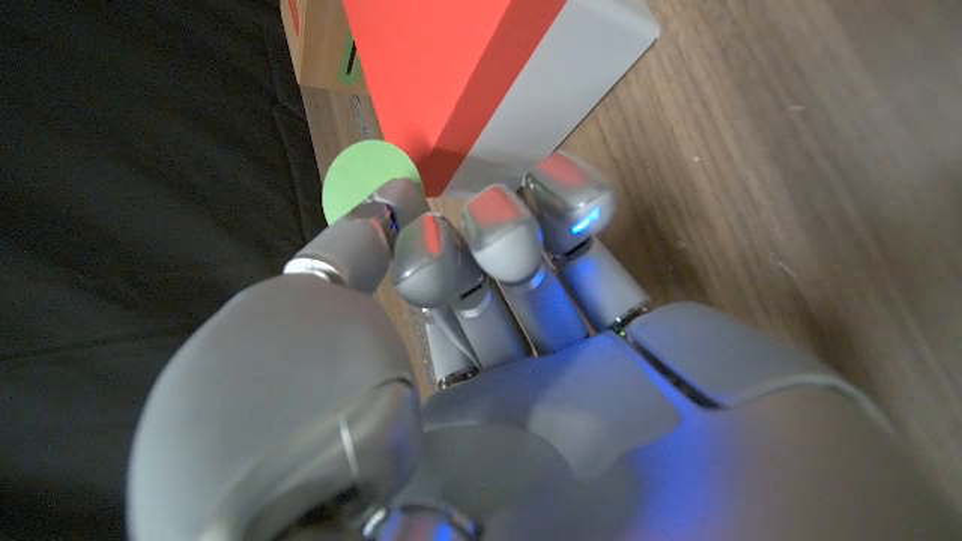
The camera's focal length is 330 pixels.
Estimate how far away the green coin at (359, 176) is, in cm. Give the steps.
Physical span ~ 3.5 cm
Edge pixels: (322, 192), (408, 157)
Span in pixels = sqrt((408 - 322)**2 + (192 - 157)**2) = 93 px
Distance = focal length * physical span / span in pixels = 330 * 3.5 / 93 = 12.4 cm
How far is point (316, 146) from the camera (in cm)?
65.2
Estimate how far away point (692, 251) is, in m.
0.143
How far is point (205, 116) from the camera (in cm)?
59.5
